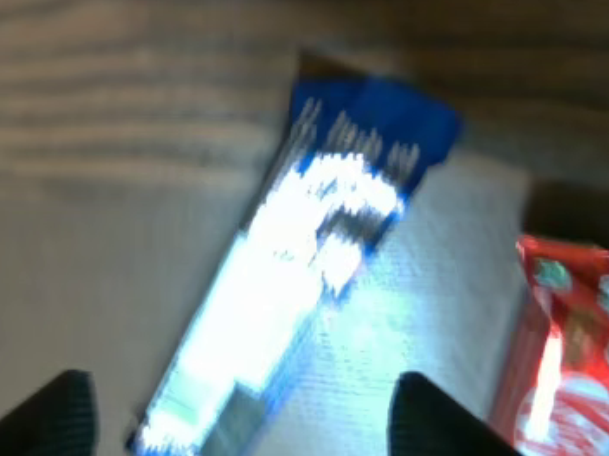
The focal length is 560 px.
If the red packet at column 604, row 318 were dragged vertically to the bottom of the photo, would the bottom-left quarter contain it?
no

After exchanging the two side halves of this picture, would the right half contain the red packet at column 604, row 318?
no

